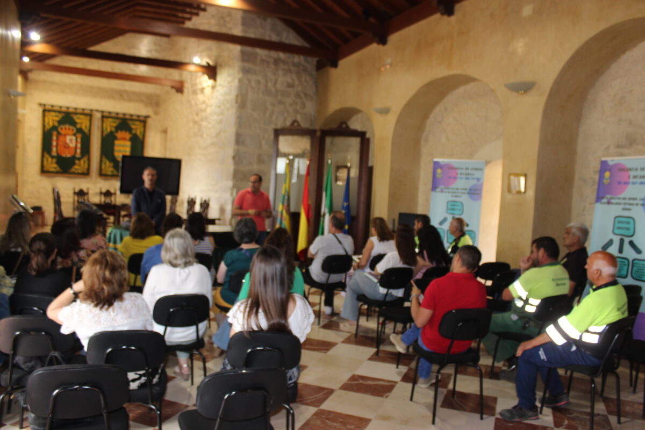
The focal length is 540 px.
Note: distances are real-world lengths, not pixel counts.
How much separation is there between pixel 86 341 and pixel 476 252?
227 centimetres

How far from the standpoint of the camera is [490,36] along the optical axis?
6340mm

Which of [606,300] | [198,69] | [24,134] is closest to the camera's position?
[606,300]

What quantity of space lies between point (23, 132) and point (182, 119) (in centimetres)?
408

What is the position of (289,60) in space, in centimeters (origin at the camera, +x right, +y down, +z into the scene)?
(-63, -299, 1038)

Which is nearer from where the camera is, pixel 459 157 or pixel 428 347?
pixel 428 347

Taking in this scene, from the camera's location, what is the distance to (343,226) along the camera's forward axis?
5.47 meters

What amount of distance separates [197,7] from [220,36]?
2.52 meters

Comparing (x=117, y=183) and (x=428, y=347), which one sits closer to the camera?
(x=428, y=347)

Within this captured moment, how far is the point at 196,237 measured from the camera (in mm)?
4762

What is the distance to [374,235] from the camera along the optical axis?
18.1 ft

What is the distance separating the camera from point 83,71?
39.4 feet

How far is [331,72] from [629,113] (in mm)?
5741

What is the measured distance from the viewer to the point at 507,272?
4.61 metres

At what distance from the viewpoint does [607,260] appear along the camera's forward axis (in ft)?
10.1

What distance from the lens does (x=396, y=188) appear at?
27.5ft

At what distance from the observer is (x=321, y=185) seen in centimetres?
856

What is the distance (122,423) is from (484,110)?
6.60m

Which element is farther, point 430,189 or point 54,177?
point 54,177

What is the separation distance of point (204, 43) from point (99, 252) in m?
9.51

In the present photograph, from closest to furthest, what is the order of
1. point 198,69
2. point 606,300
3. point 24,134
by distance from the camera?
point 606,300
point 198,69
point 24,134

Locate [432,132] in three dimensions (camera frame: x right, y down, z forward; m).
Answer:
(1.72, -1.29, 8.41)

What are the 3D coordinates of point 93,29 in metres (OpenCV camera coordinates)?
(-4.98, -4.03, 11.68)
